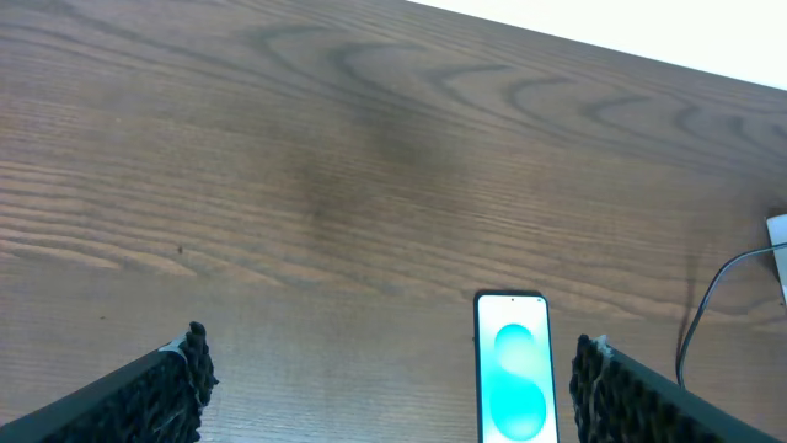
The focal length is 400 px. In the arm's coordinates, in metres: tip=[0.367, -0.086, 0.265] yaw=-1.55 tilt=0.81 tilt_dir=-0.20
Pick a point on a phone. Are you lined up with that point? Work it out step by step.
Phone: pixel (514, 374)
Spot straight below the gripper: (324, 357)
Gap right in the image ≈ 0.176 m
Gap up in the image ≈ -0.014 m
Image right, in the arm's axes = (cos(yaw), sin(yaw)) = (cos(-1.55), sin(-1.55)) = (0.021, -1.000)
Image up, in the arm's axes = (-sin(yaw), cos(yaw)) = (1.000, 0.021)
Move = gap right * image right + gap up * image up = 0.176 * (0.021, -1.000) + (-0.014) * (1.000, 0.021) = (-0.010, -0.176) m
New position = tip + move = (0.367, -0.086) + (-0.010, -0.176) = (0.357, -0.262) m
Length of the move = sqrt((-0.010)^2 + (-0.176)^2) = 0.176 m
Lined up (within 0.02 m)? 0.176 >= 0.02, so no
